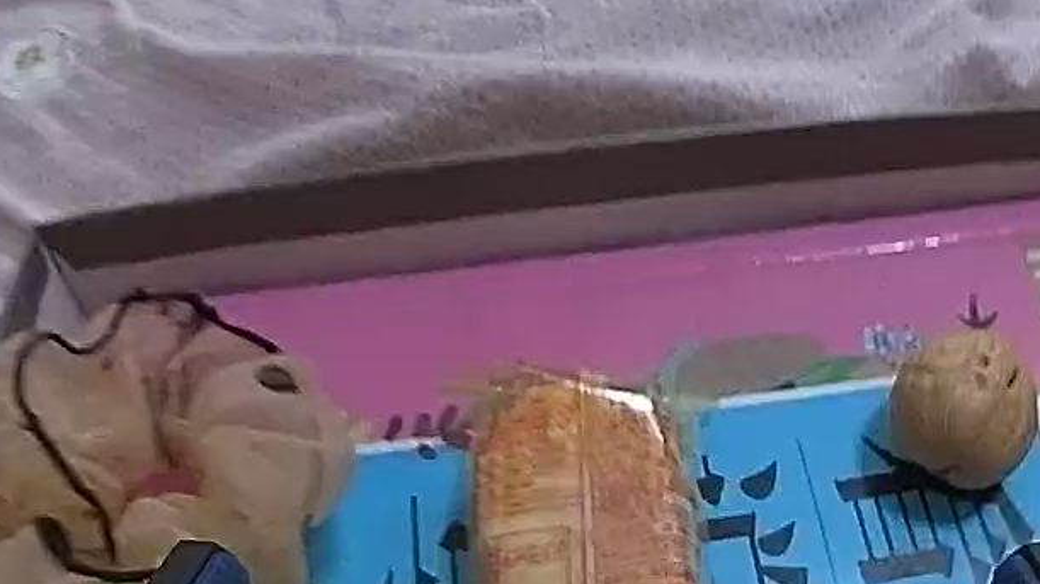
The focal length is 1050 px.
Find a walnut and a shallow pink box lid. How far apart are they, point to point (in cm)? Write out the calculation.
Walnut: at (964, 412), depth ≈ 20.1 cm
Shallow pink box lid: at (647, 177), depth ≈ 25.5 cm
Gap in the image plane ≈ 8.0 cm
Depth gap = 25.5 - 20.1 = 5.4 cm
Straight-line distance = sqrt(gap in the image plane^2 + depth gap^2) = sqrt(8.0^2 + 5.4^2) = 9.7 cm
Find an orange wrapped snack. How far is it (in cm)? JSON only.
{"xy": [586, 574], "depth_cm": 17.8}
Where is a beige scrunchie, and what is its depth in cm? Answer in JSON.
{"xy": [121, 463], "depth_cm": 16.3}
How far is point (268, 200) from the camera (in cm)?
24.3
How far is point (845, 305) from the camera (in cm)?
25.0
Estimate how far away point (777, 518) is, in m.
0.21
